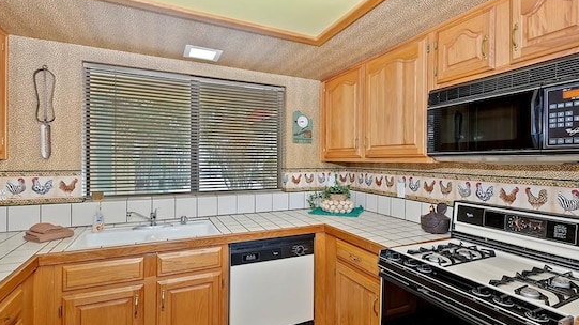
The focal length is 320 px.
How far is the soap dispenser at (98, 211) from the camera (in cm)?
209.2
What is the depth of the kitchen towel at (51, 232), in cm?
181.2
